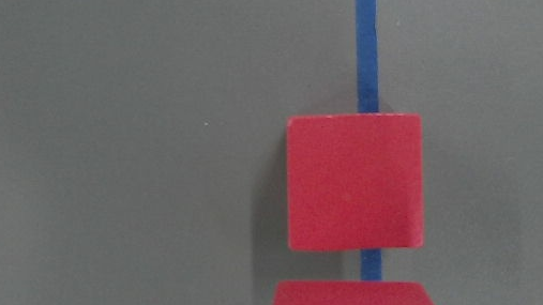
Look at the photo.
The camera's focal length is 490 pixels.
A grasp on the block at (353, 166) requires a jaw opening of about 49 millimeters.
